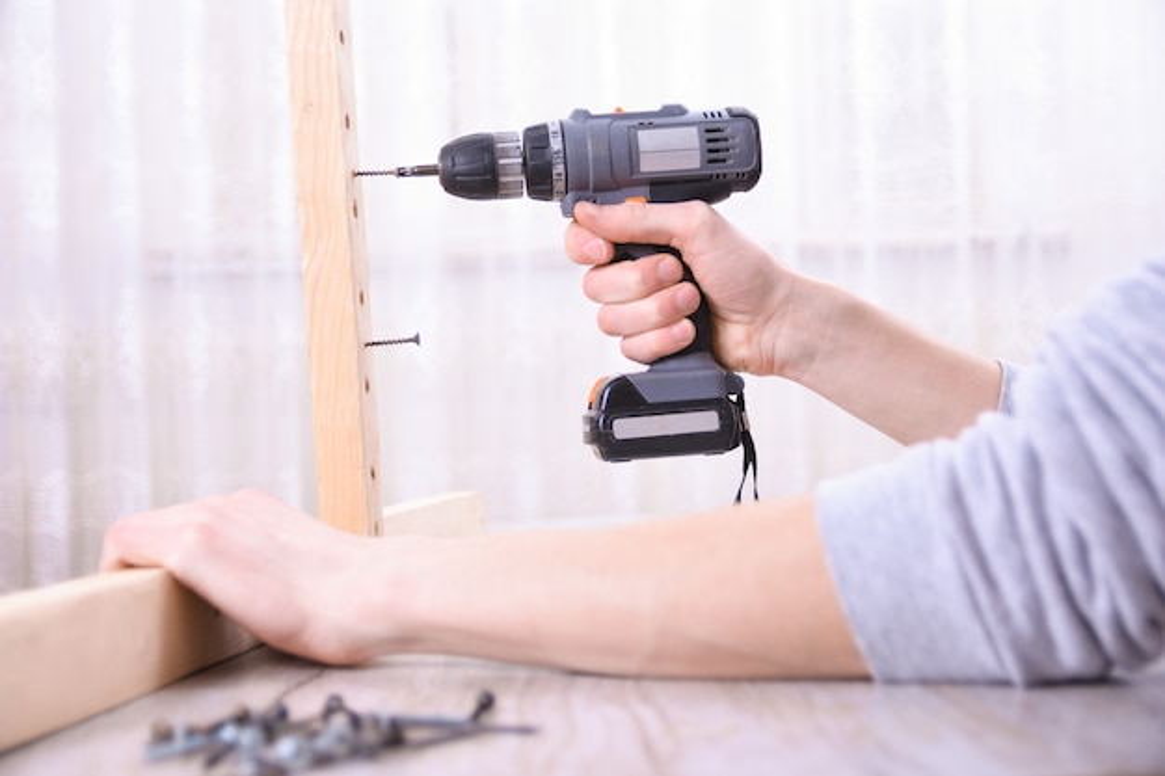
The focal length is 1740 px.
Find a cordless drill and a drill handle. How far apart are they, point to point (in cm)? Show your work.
Cordless drill: at (618, 175), depth ≈ 101.9 cm
Drill handle: at (696, 317), depth ≈ 104.2 cm
Offset across the image ≈ 9.5 cm
Depth offset = 104.2 - 101.9 = 2.3 cm
Total distance = √(offset across the image² + depth offset²) = √(9.5² + 2.3²) = 9.8 cm
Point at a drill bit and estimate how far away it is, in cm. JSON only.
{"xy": [402, 172], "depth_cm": 104.4}
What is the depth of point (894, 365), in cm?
99.9
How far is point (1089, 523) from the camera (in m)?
0.663
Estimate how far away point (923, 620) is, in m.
0.686
